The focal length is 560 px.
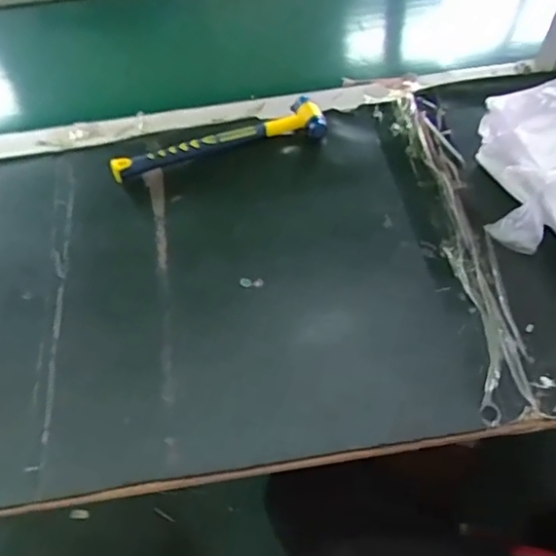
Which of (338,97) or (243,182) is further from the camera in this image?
(338,97)

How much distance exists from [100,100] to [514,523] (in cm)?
112.0

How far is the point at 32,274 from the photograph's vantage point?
0.560 m

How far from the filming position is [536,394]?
476mm

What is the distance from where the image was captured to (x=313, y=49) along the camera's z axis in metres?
1.187

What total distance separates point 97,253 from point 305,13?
26.98 inches

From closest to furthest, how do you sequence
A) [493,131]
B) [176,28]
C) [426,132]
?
[493,131], [426,132], [176,28]

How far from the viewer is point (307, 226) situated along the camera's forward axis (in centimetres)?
57.8

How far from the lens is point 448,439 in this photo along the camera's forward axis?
1.526 ft

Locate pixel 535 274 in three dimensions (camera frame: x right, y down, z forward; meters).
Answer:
(0.245, -0.004, 0.536)

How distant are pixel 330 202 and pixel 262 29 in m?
0.604

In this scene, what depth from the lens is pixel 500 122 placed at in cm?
56.8

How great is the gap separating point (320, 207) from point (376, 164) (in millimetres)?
92

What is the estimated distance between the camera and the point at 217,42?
1.065 metres

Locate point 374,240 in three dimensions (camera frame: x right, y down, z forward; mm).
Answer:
(99, -38, 575)

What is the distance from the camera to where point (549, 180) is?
529 millimetres

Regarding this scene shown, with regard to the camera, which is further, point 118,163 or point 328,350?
point 118,163

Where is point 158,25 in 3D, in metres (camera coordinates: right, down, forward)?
(-0.212, -0.446, 0.991)

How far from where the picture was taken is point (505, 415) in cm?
47.1

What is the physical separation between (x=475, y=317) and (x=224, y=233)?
0.260 metres

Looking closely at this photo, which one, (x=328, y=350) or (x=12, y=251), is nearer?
(x=328, y=350)

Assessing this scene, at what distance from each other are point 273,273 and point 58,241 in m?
0.229

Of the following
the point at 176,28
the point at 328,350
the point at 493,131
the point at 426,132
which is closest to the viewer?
the point at 328,350
